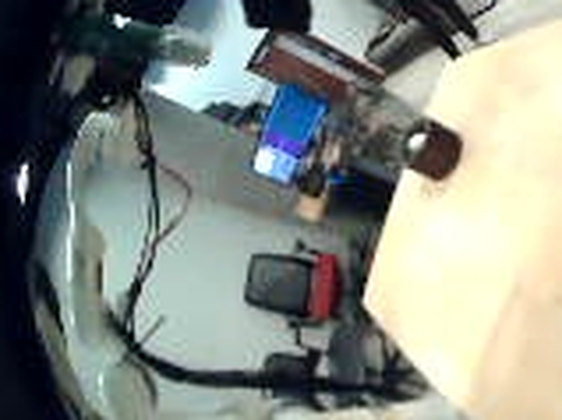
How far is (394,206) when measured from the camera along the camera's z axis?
2.242 ft

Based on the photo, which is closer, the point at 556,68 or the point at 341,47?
the point at 556,68

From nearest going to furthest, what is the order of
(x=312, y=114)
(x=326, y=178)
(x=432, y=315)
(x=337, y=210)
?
(x=432, y=315), (x=326, y=178), (x=312, y=114), (x=337, y=210)

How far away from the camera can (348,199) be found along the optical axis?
2.401m

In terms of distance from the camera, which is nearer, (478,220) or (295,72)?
(478,220)

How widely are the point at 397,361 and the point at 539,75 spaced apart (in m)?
1.725

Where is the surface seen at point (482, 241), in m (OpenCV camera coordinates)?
(0.289, 0.054, 0.327)

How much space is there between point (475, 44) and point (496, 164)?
84.39 inches

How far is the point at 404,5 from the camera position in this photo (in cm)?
160.1

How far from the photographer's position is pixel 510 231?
10.68 inches

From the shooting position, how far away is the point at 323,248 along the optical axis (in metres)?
2.685

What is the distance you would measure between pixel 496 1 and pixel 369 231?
259.8 centimetres

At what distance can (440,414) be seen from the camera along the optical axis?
1.193ft

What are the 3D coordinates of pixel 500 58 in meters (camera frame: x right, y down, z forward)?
(0.404, -0.352, 0.394)

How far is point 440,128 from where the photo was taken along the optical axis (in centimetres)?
44.4

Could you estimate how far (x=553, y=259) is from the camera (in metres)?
0.192

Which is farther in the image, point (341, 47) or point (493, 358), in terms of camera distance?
point (341, 47)

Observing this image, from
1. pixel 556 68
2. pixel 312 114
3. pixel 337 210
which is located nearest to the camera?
pixel 556 68

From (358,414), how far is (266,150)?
6.174 feet

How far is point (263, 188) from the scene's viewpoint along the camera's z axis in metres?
2.726

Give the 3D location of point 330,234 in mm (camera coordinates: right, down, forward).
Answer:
(471, 239, 2761)

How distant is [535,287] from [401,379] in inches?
63.70

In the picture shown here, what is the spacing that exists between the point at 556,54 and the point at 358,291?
2374 mm
